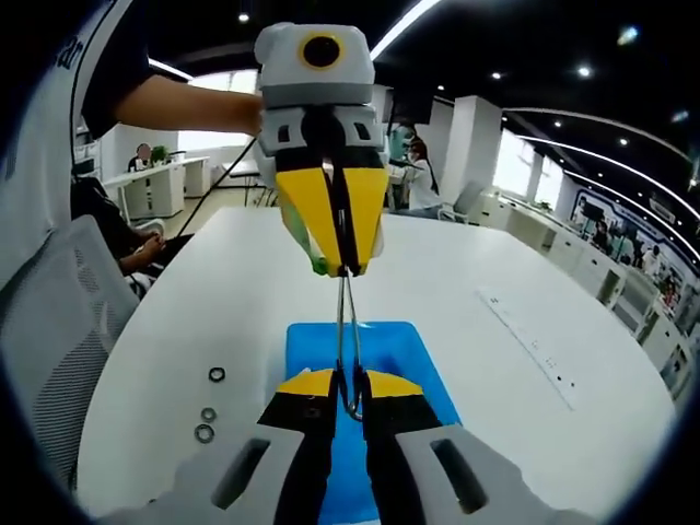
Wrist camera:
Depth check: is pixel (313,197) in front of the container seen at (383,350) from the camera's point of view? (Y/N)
Y

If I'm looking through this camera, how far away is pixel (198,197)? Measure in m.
That's 3.294 m.

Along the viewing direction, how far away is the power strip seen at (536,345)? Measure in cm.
It's about 27.0 cm away.

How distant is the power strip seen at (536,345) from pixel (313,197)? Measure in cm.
approx 39.3 cm

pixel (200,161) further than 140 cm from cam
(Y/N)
Y

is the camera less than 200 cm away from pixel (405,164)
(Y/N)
Y

